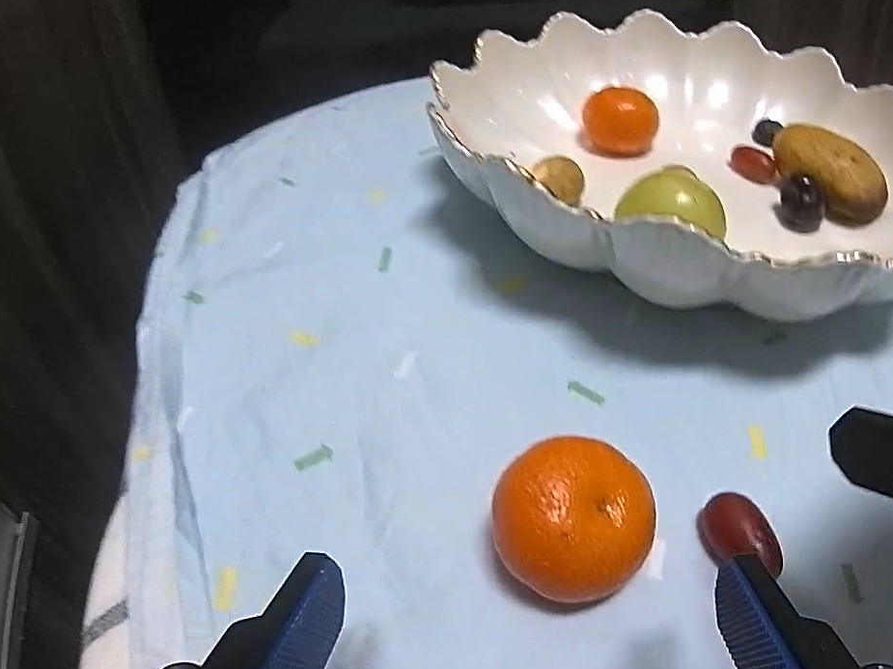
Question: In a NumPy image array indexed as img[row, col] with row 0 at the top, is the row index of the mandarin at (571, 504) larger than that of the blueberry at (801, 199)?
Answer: Yes.

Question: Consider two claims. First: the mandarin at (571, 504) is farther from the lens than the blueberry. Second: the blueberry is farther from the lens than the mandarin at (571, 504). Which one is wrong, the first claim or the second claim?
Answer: The first claim.

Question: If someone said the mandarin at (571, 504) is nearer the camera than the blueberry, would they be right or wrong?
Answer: Right.

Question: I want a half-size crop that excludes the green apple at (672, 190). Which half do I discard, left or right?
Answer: Right.

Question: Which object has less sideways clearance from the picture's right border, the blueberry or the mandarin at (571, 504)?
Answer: The blueberry.

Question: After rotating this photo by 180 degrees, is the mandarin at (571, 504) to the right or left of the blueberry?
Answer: Right.

